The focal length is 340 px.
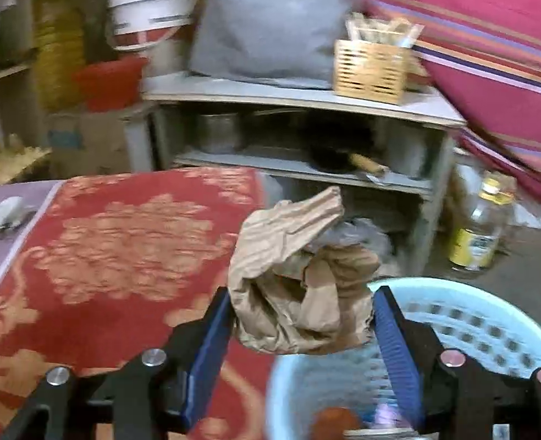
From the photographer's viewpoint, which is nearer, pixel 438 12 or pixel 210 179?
pixel 210 179

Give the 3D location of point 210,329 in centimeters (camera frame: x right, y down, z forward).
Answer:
(-1.8, 3.2, 9.4)

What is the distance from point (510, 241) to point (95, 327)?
1.410m

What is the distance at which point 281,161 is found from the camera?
2.927ft

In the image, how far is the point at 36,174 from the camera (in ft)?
2.625

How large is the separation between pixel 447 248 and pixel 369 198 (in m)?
0.321

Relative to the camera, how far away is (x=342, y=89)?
70.8cm

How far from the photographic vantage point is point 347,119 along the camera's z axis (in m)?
0.940

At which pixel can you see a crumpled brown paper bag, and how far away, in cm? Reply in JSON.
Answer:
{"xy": [300, 283], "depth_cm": 10.6}

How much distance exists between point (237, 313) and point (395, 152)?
0.793 m

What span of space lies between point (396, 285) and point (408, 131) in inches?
22.53

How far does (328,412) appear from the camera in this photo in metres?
0.331

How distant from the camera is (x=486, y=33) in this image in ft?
2.468

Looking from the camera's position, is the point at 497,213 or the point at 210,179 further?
the point at 497,213

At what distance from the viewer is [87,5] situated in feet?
2.849

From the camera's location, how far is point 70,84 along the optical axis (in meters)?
0.892

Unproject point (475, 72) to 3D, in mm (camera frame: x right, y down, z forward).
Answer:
(620, -449, 827)

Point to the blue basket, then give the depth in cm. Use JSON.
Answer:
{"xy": [492, 328], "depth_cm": 26.6}

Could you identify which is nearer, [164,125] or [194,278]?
[194,278]
